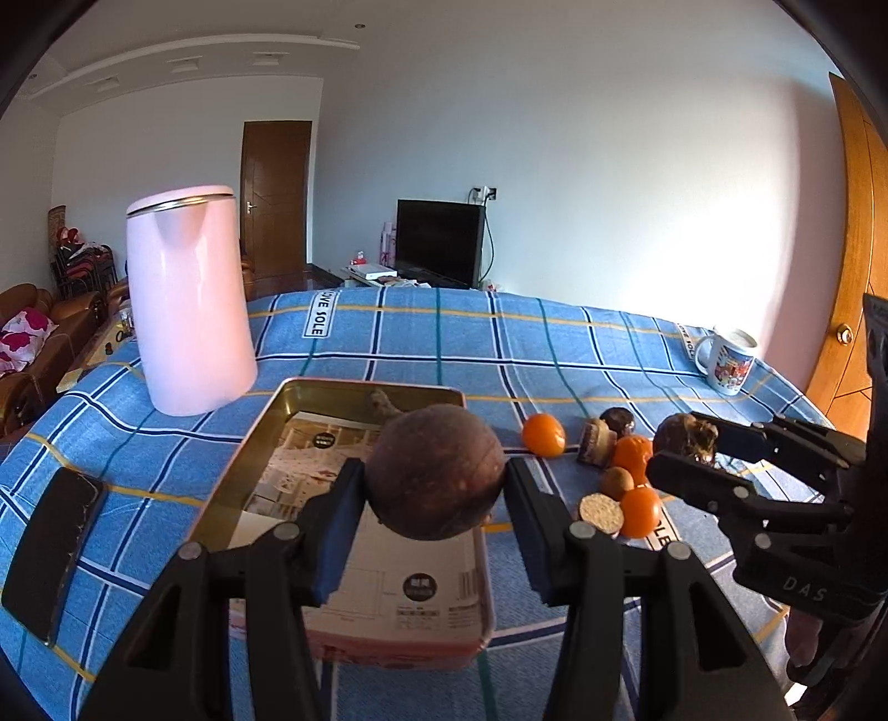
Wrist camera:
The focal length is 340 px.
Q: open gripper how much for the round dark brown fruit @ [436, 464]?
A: Around 42 mm
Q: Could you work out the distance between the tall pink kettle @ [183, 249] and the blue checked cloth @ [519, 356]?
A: Around 396 mm
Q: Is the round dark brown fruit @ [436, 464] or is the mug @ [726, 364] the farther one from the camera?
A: The mug
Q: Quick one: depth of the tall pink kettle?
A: Around 215 mm
